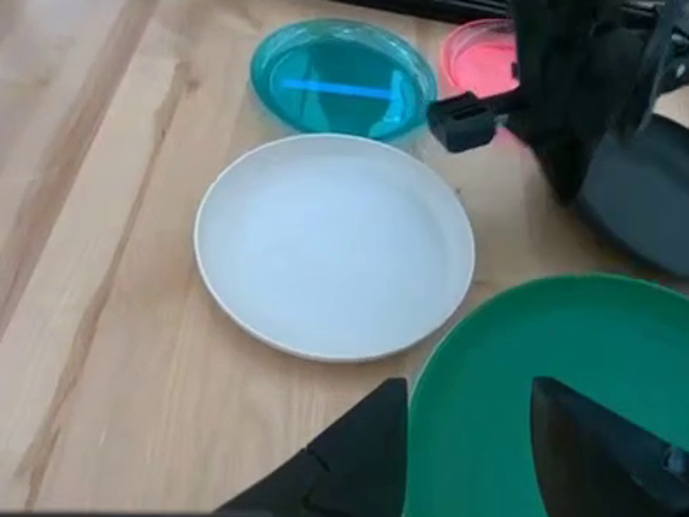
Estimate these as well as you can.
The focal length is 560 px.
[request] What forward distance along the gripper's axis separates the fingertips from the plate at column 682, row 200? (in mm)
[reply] about 377 mm
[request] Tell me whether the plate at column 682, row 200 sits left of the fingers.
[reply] no
